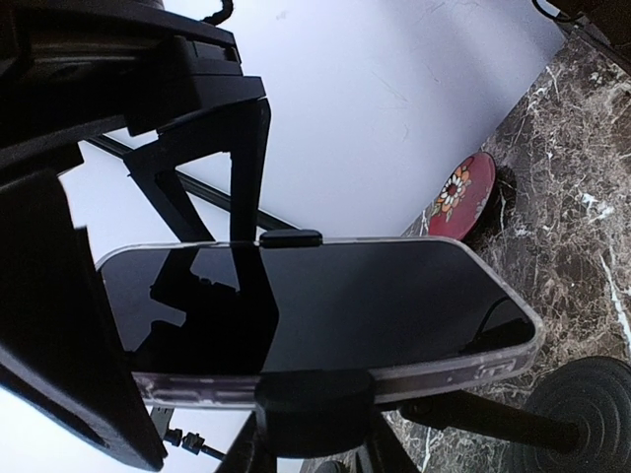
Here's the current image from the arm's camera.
Depth difference? the surface at (311,179) vs. the surface at (512,177).
(1) 0.275 m
(2) 0.385 m
(2)
Nearer to camera: the surface at (305,80), or the surface at (375,389)?
(1) the surface at (375,389)
(2) the surface at (305,80)
(1)
How far into the scene is the surface at (386,136), counting from the camera?
(1) 0.365 m
(2) 1.012 m
(3) 0.608 m
(3)
Give me the range from the camera to the surface at (404,190).
(1) 0.375 m
(2) 0.687 m
(2)
I need to know if the surface at (544,166) is closer than 0.1 m to the camera.
(1) Yes
(2) No
(2)
Give the 3D distance separating the surface at (311,179) and the surface at (375,389).
(1) 0.148 m
(2) 0.322 m
(3) 0.068 m
(4) 0.700 m
(4)
